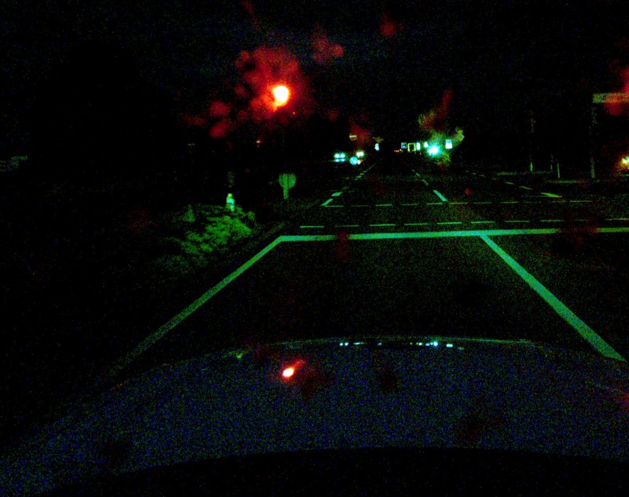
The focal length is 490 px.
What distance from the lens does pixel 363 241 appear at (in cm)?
828

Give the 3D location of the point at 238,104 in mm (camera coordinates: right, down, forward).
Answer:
(-6161, -11394, 39537)

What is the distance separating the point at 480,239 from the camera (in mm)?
7916

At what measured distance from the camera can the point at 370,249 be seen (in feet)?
25.0

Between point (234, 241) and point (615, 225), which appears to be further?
point (615, 225)

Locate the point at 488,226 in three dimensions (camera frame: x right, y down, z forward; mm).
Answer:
(3312, -372, 9183)

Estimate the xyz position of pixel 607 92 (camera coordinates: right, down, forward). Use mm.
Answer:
(12641, -6448, 19180)

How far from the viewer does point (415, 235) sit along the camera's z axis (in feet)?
28.5

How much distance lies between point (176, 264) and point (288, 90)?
383 inches

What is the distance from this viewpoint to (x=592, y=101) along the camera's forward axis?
766 inches

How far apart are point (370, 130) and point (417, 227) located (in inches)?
1178

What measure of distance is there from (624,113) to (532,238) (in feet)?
26.7

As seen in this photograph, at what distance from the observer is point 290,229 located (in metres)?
9.85

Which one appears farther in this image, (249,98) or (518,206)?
(249,98)

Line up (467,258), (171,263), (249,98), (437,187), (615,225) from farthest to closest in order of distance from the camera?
1. (249,98)
2. (437,187)
3. (615,225)
4. (467,258)
5. (171,263)

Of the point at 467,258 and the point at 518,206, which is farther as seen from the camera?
the point at 518,206

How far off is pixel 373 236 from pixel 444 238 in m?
1.23

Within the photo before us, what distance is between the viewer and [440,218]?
10.6 metres

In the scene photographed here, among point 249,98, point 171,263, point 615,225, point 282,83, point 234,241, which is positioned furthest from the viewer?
point 249,98

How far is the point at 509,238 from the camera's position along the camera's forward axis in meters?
7.87

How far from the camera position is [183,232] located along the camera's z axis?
7.73m

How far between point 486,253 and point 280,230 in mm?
4193

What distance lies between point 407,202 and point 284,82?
517cm
